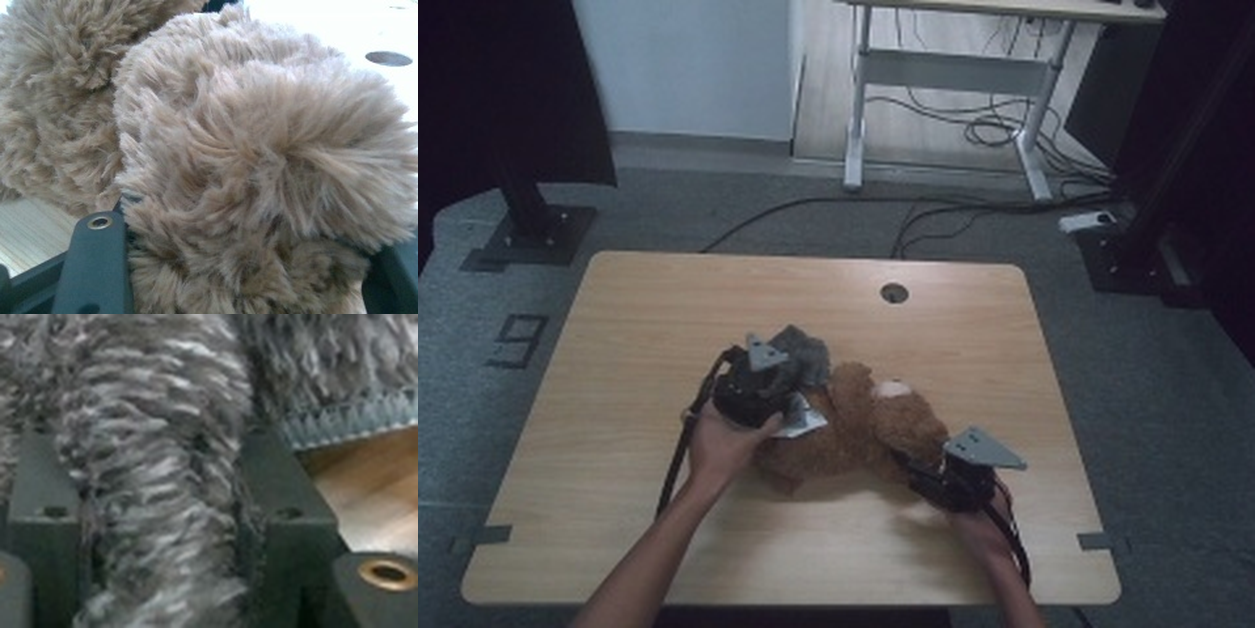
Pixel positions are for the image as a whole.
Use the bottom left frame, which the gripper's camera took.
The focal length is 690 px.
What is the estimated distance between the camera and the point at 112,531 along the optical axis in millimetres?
89

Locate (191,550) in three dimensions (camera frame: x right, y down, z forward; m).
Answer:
(-0.003, 0.010, 0.088)

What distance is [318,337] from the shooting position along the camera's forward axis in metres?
0.122

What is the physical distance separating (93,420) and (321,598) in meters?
0.037

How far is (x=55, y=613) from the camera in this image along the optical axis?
84 mm

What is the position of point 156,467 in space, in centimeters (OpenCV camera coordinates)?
(-0.7, 0.0, 9.1)

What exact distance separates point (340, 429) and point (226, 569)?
0.051 m

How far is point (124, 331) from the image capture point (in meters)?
0.096

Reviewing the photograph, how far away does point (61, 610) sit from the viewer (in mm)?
84

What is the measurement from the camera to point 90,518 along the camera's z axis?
0.090m

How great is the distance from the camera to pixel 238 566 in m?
0.091

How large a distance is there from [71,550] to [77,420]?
20 mm

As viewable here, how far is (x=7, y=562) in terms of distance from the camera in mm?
76

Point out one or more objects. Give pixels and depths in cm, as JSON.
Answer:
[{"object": "grey cloth", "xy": [143, 420], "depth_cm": 9.3}]

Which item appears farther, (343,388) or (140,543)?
(343,388)

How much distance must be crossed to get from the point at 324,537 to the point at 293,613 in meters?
0.010
